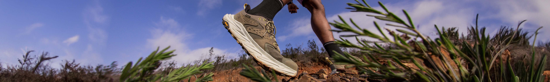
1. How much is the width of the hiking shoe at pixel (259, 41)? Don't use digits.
Twelve centimetres
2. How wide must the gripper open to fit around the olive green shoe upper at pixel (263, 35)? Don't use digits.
Eight centimetres
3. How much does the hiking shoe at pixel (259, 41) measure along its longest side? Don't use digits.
Twenty-nine centimetres
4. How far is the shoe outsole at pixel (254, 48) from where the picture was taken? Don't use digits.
Eighty-eight centimetres
